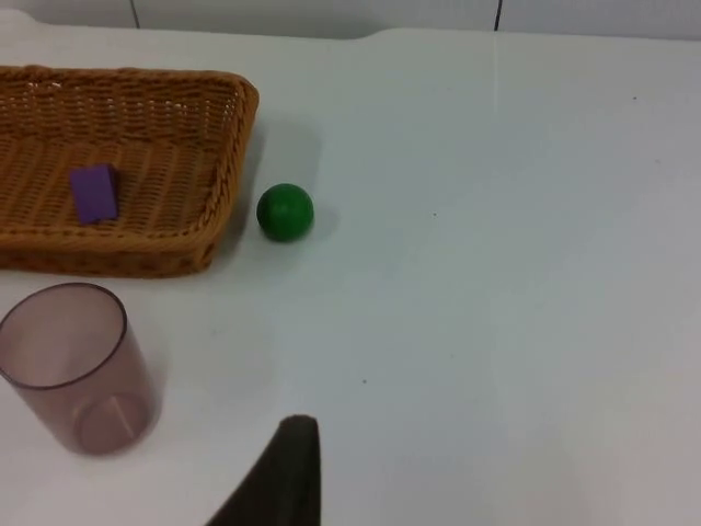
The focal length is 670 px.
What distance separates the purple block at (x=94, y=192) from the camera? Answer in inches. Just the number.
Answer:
20.3
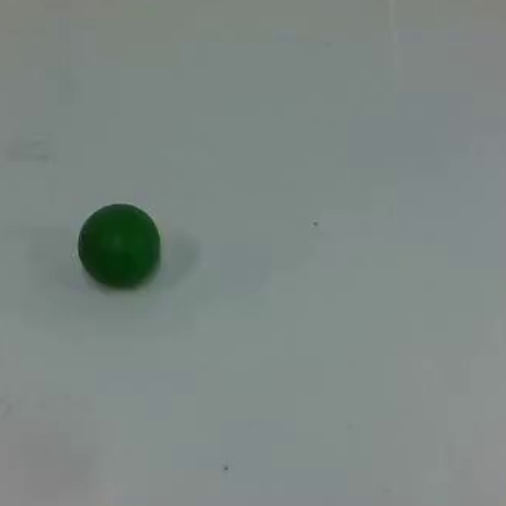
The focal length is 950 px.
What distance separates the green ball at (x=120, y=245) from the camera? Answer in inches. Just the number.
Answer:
19.9
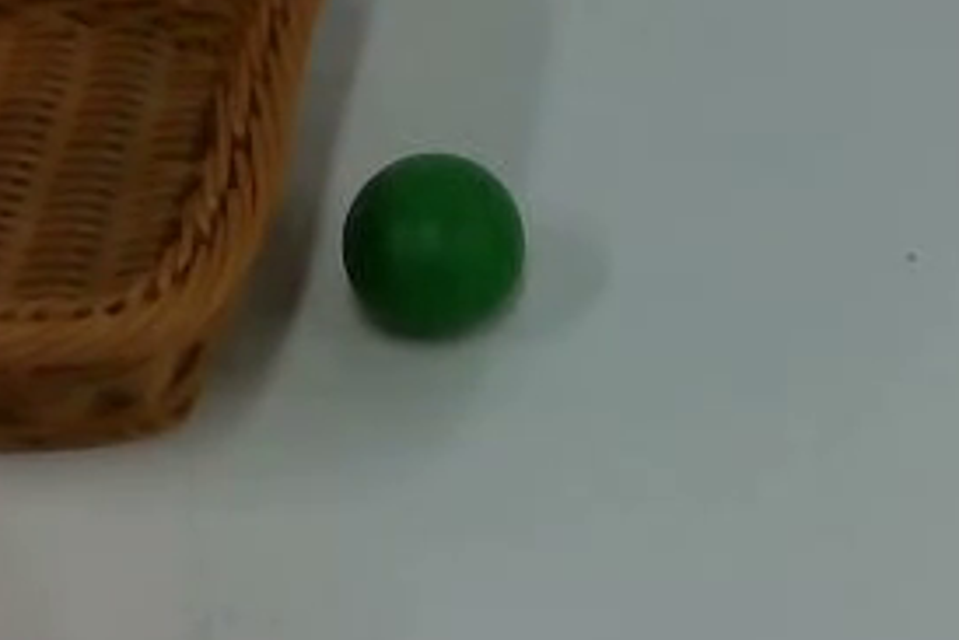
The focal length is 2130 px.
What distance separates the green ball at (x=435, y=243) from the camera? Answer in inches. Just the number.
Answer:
20.0
